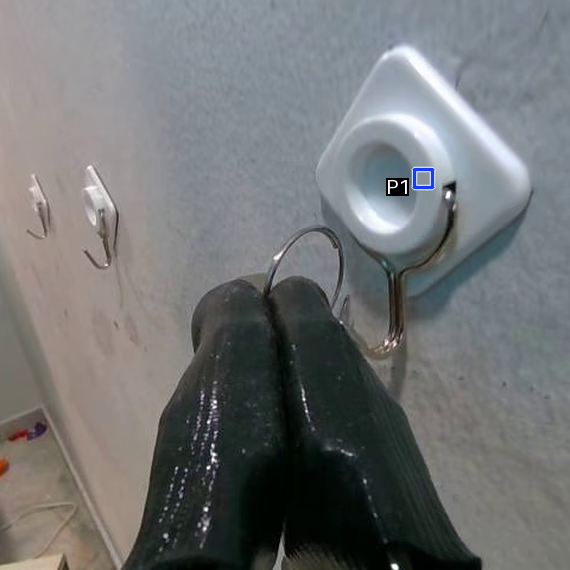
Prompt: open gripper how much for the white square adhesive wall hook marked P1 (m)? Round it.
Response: approx. 0.04 m

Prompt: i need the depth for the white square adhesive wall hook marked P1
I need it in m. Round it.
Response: approx. 0.09 m

